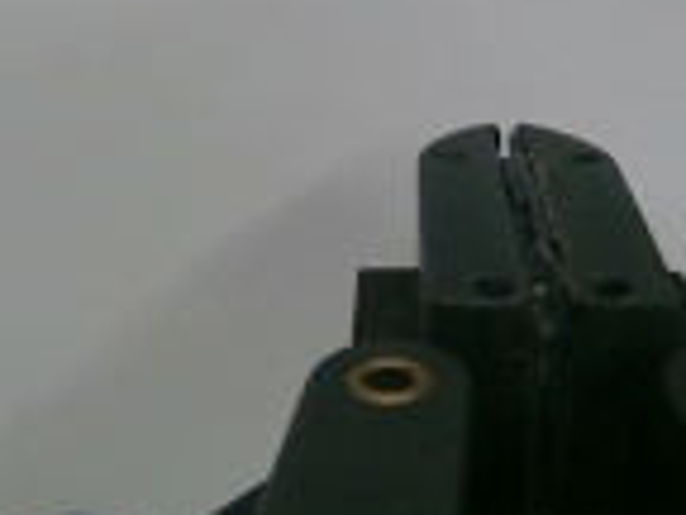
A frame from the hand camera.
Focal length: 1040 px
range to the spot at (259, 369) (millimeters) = 108
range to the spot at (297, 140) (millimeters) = 124
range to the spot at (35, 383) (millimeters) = 106
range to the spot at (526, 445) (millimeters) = 77
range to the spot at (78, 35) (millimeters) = 131
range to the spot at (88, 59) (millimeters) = 129
